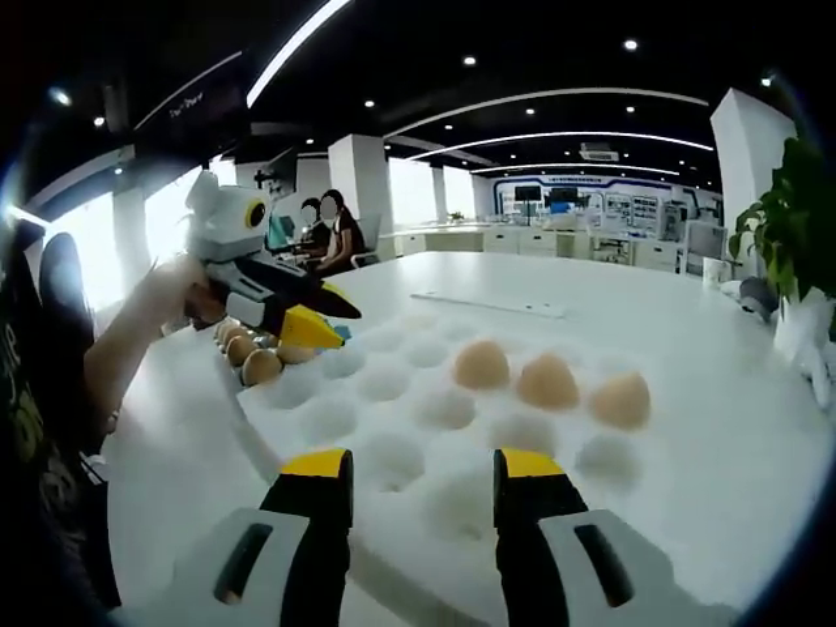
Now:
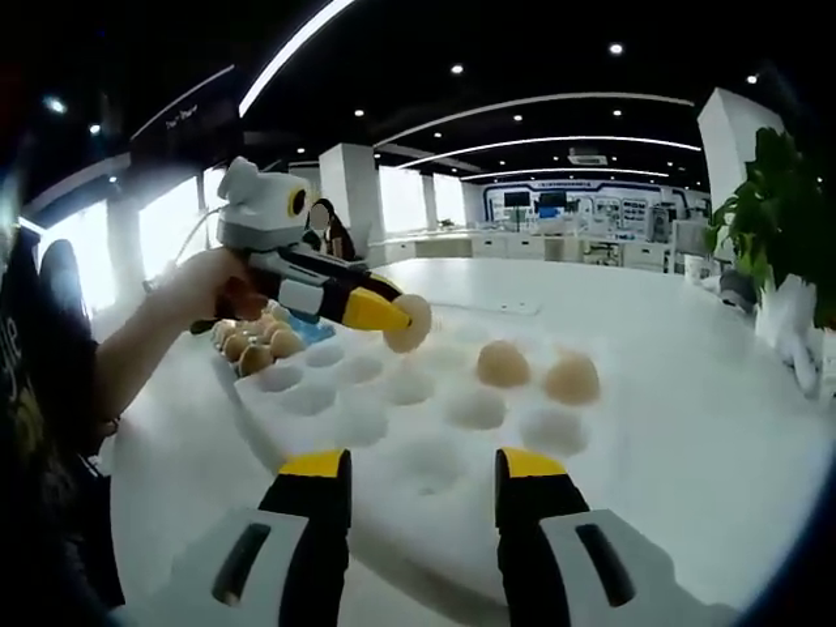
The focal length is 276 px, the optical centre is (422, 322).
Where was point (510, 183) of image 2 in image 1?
[520, 177]
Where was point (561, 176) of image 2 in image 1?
[571, 172]
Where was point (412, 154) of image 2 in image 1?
[422, 146]
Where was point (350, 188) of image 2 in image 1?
[360, 180]
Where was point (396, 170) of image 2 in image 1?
[406, 162]
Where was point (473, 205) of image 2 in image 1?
[483, 198]
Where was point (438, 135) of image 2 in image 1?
[448, 127]
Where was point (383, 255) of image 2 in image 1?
[392, 247]
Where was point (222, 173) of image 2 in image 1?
[230, 163]
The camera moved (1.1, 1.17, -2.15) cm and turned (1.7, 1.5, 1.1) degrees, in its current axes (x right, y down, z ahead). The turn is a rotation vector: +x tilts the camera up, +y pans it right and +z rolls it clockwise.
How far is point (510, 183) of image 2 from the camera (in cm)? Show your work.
Same point in image 1: (520, 177)
Lens distortion: too large to triangulate
Depth ~ 576.2 cm
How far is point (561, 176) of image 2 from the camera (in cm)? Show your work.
Same point in image 1: (571, 172)
Lens distortion: too large to triangulate
Depth ~ 550.7 cm
